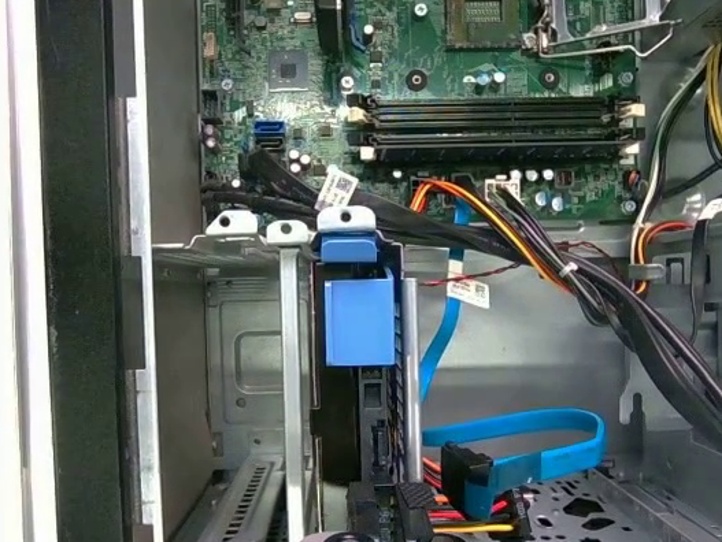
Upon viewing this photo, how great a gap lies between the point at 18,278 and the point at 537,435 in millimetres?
331

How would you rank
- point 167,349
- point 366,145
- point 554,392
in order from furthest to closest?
point 554,392 → point 366,145 → point 167,349

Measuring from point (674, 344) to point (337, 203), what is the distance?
157mm

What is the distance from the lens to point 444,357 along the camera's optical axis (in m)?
0.33

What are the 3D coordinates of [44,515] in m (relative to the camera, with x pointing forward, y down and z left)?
(0.318, 0.149, 0.194)

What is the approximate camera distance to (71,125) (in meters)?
0.15

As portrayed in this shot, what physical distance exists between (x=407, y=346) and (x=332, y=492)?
0.05 metres

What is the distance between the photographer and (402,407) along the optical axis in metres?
0.18

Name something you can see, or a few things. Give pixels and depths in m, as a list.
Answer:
- drive cage [247,375]: 0.318 m

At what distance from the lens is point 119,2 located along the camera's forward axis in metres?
0.16

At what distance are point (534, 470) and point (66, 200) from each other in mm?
166

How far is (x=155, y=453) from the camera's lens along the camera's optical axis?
0.15 metres

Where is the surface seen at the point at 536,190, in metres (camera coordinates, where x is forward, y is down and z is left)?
(0.312, -0.045, -0.099)

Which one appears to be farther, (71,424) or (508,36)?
(508,36)

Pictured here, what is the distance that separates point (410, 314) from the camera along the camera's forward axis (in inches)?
7.08

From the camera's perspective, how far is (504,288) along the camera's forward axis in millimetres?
332

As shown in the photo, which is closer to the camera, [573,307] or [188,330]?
[188,330]

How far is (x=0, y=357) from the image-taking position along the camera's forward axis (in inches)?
12.60
